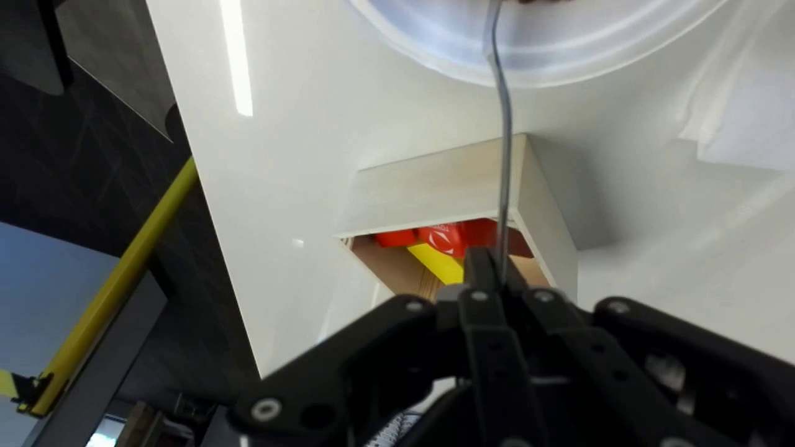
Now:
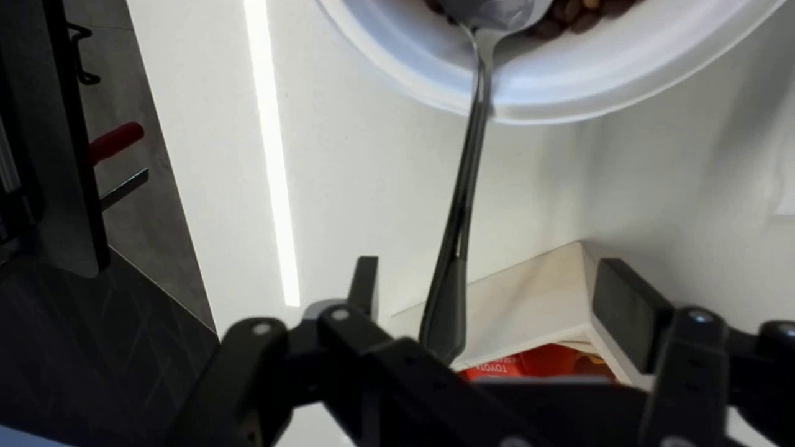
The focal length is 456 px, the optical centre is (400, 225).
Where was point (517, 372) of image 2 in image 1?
[456, 234]
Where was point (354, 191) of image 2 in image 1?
[335, 62]
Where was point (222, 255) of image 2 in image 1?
[202, 100]
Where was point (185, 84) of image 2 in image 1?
out of view
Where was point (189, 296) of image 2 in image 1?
[135, 96]
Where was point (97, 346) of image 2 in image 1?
[38, 138]
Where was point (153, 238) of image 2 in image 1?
[86, 26]
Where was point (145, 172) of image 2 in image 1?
out of view
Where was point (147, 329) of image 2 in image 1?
[92, 127]
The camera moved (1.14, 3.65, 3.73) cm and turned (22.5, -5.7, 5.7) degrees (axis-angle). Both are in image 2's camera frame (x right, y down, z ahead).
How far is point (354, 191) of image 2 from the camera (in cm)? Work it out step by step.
Match in image 1: (335, 62)
Lens distortion: small
With the camera's turn undone = (335, 62) rotated by (-22.5, 5.7, -5.7) degrees = (377, 253)
Parallax in y = 253 − 191 = 62 px
Pixels from centre = 253 − 225 = 28 px
Depth = (focal length × move down − pixels from centre × move ahead) / parallax = (456 × 3.65 − 28 × 3.73) / 62 = (1664.4 − 104.44) / 62 = 1559.96 / 62 = 25.2 cm
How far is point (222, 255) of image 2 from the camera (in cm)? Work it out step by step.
Match in image 1: (202, 100)
Lens distortion: small
With the camera's turn undone = (202, 100) rotated by (-22.5, 5.7, -5.7) degrees = (256, 300)
Parallax in y = 300 − 255 = 45 px
Pixels from centre = 300 − 225 = 75 px
Depth = (focal length × move down − pixels from centre × move ahead) / parallax = (456 × 3.65 − 75 × 3.73) / 45 = (1664.4 − 279.75) / 45 = 1384.65 / 45 = 30.8 cm
